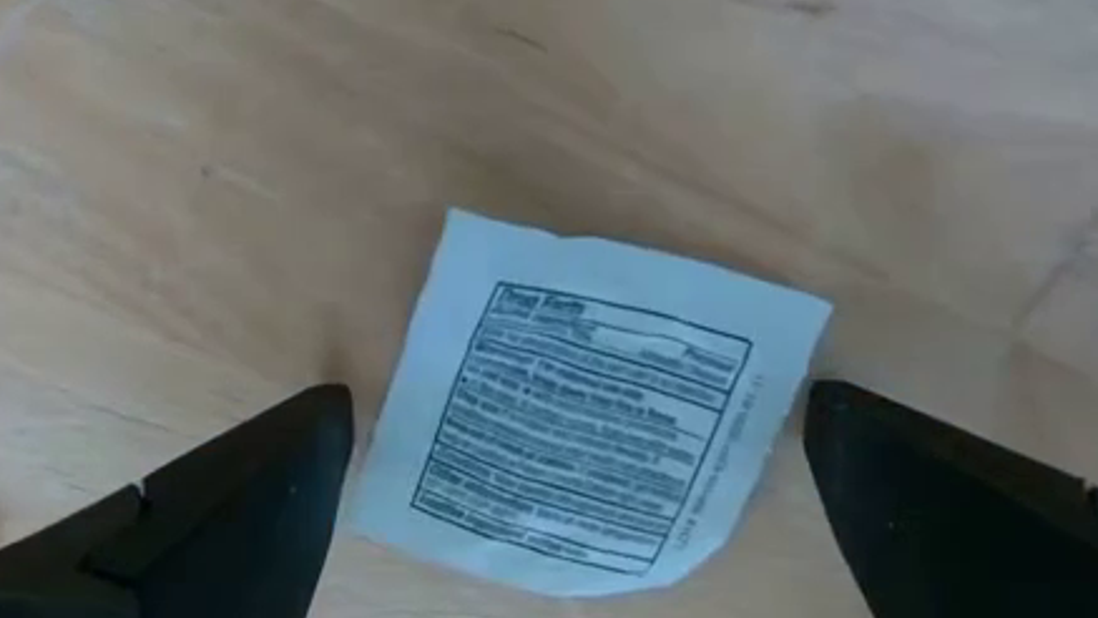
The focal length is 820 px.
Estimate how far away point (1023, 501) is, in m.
0.070
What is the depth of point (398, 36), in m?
0.077
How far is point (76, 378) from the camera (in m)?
0.092
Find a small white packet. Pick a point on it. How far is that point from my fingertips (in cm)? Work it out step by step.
Where the fingertips would meet: pixel (571, 412), depth ≈ 10.9 cm
Small white packet: pixel (596, 383), depth ≈ 9.3 cm
Ahead = object depth − fingertip depth = 9.3 − 10.9 = -1.6 cm
Right of the fingertips ≈ 0.1 cm
Down from the fingertips ≈ -0.6 cm
Total distance = √(ahead² + right² + down²) = √((-1.6)² + 0.1² + (-0.6)²) = 1.7 cm
